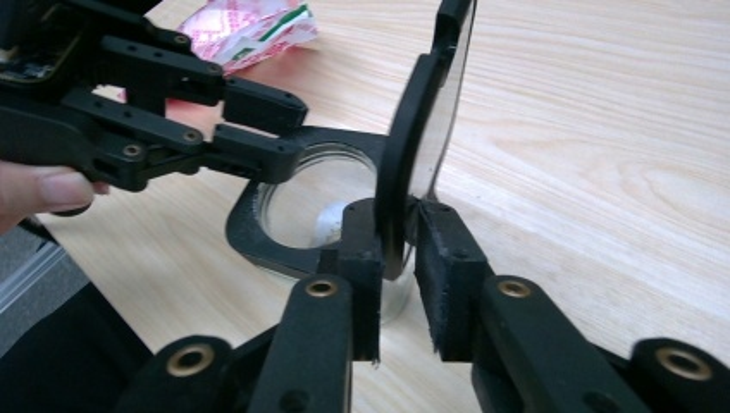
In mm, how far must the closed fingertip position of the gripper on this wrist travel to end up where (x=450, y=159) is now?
161

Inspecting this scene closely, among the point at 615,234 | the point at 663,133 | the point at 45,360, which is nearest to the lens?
the point at 615,234

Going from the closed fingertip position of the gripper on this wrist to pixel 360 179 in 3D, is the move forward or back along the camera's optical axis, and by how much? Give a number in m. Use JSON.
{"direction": "forward", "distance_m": 0.060}

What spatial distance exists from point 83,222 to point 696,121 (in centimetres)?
46.0

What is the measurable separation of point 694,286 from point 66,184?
0.942 ft

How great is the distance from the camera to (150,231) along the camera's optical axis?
0.294 metres

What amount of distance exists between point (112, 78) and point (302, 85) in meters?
0.187

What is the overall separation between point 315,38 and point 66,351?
14.82 inches

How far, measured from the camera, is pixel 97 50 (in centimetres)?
16.1

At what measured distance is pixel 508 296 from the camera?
6.7 centimetres

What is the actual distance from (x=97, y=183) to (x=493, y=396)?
166 mm

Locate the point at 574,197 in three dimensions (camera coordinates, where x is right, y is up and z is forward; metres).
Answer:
(0.127, 0.006, 0.225)

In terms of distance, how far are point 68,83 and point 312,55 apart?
0.248 m

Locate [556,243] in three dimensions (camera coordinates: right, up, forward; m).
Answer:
(0.110, -0.021, 0.213)

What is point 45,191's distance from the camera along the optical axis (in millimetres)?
140

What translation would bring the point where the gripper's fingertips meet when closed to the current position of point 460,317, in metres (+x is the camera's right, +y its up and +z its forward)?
(0.011, -0.016, -0.036)

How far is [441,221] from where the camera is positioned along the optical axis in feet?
0.300

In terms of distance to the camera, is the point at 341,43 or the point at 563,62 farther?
the point at 341,43

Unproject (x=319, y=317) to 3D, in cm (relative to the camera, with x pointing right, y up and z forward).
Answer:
(-0.7, -1.8, 6.2)

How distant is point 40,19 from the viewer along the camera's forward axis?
0.482 ft

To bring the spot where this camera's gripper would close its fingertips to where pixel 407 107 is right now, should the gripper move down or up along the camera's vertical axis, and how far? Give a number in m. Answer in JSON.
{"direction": "up", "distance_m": 0.027}

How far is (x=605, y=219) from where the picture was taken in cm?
21.4

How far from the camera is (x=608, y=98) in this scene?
0.840 ft

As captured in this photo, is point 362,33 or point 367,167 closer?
point 367,167

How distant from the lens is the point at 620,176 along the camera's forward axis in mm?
225

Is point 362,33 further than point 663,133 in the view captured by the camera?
Yes

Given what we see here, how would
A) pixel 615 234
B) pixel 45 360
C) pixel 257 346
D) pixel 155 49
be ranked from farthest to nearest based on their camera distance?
pixel 45 360 > pixel 615 234 > pixel 155 49 > pixel 257 346
